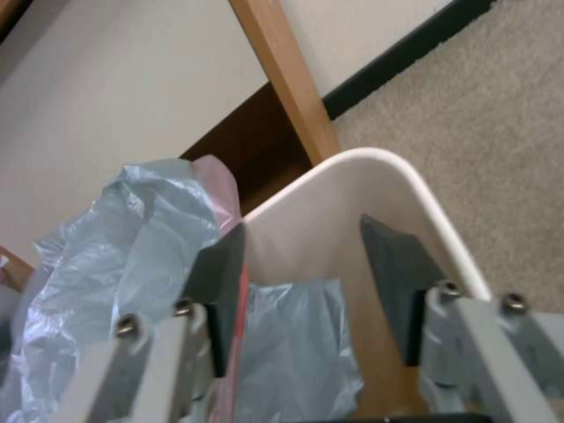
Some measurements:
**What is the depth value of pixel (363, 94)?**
70.4 centimetres

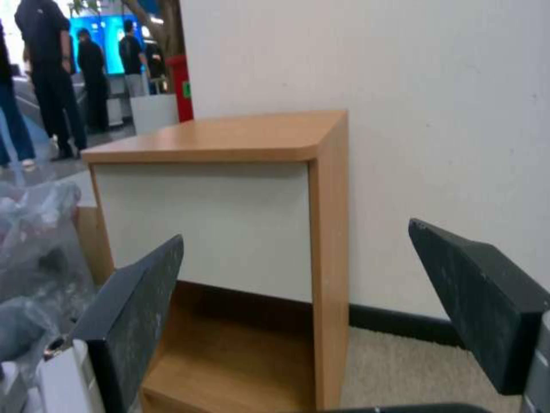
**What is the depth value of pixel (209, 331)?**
69.8 centimetres

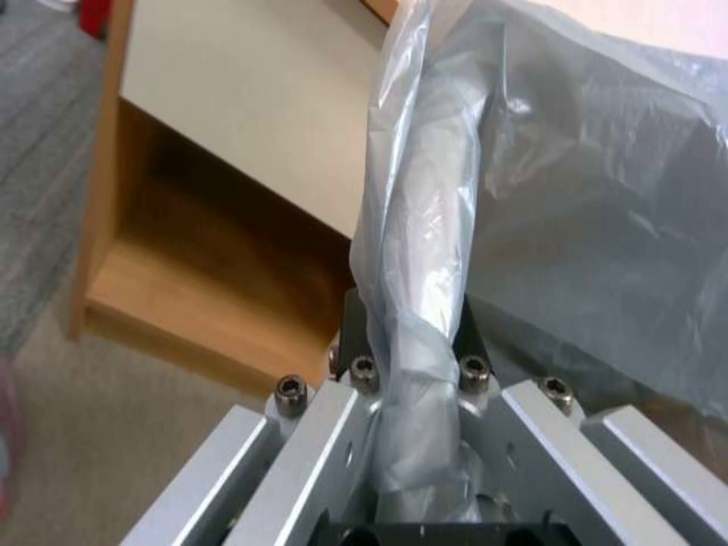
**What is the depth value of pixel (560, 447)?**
7.1 centimetres

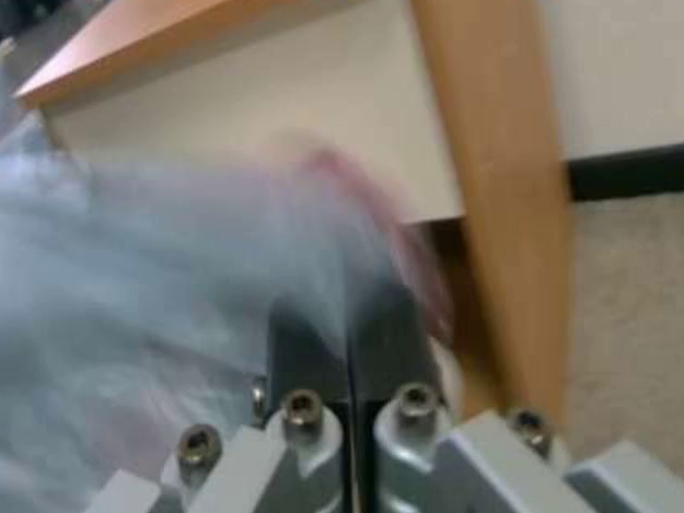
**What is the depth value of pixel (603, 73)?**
71.4 centimetres

